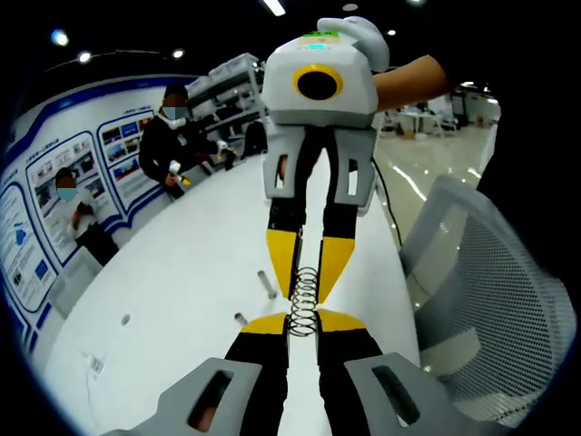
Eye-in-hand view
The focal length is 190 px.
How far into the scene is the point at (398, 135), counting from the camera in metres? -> 4.28 m.
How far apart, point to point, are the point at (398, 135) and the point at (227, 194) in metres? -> 5.09 m.
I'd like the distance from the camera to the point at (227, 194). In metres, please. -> 0.88 m.
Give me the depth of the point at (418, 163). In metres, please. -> 2.63 m.
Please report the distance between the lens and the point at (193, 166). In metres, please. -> 1.36 m.
